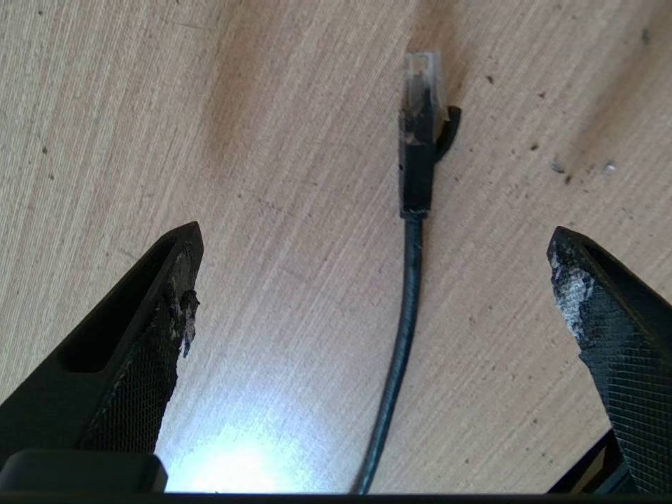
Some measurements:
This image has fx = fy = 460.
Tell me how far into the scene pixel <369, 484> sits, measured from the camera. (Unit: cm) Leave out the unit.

18.0

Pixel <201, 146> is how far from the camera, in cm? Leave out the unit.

12.7

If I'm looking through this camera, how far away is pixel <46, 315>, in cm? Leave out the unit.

15.3

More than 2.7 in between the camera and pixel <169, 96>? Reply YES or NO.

YES

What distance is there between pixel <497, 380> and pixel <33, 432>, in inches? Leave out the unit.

5.5

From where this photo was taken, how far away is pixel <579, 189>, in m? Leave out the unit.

0.129

